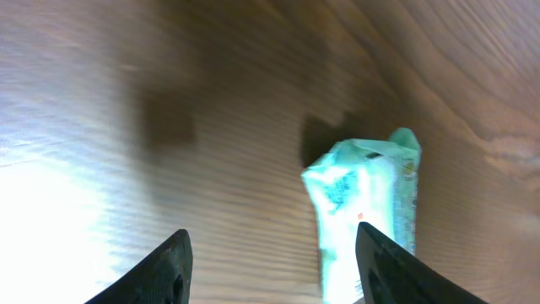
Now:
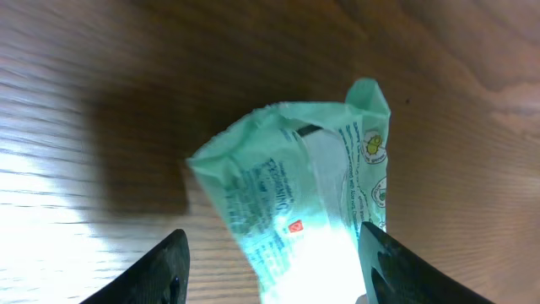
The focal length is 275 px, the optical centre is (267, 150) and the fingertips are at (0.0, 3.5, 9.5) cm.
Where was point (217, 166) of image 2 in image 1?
[322, 173]
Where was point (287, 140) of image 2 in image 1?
[361, 160]
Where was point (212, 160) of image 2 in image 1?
[320, 168]
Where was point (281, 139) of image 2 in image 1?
[358, 160]
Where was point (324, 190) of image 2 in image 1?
[380, 193]
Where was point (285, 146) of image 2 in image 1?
[360, 164]
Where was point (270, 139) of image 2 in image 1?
[352, 159]
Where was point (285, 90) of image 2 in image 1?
[350, 131]
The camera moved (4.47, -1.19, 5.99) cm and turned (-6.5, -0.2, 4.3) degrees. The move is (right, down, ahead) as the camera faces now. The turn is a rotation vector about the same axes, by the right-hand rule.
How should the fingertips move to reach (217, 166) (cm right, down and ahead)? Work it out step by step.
Match in image 1: (322, 173)
Lens distortion: small
With the camera's turn undone = (322, 173) rotated by (6.5, 0.2, -4.3) degrees = (323, 138)
Shift in x = 323 - 217 = 106 px
Pixels from centre = 323 - 267 = 56 px
Depth = (focal length · move right - pixels from centre · move ahead) / shift = (275 · 4.47 - 56 · 5.99) / 106 = (1229.25 - 335.44) / 106 = 893.81 / 106 = 8.4 cm
Right of the camera = (x - centre x) · depth / focal length = (217 - 267) · 8.4 / 275 = -1.5 cm
Down from the camera = (y - centre y) · depth / focal length = (166 - 150) · 8.4 / 275 = 0.5 cm
Offset = (right, down, depth) - fingertips = (-1.5, 0.5, 8.4) - (0.0, 3.5, 9.5) = (-1.5, -3.0, -1.1) cm
Between the fingers? no
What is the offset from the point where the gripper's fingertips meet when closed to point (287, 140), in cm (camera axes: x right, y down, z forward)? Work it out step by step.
Match in image 1: (361, 160)
Lens distortion: small
With the camera's turn undone = (361, 160) rotated by (6.5, 0.2, -4.3) degrees = (362, 122)
Shift in x = 362 - 287 = 75 px
Pixels from centre = 362 - 267 = 95 px
Depth = (focal length · move right - pixels from centre · move ahead) / shift = (275 · 4.47 - 95 · 5.99) / 75 = (1229.25 - 569.05) / 75 = 660.2 / 75 = 8.8 cm
Right of the camera = (x - centre x) · depth / focal length = (287 - 267) · 8.8 / 275 = 0.6 cm
Down from the camera = (y - centre y) · depth / focal length = (140 - 150) · 8.8 / 275 = -0.3 cm
Offset = (right, down, depth) - fingertips = (0.6, -0.3, 8.8) - (0.0, 3.5, 9.5) = (0.6, -3.8, -0.7) cm
Between the fingers? no
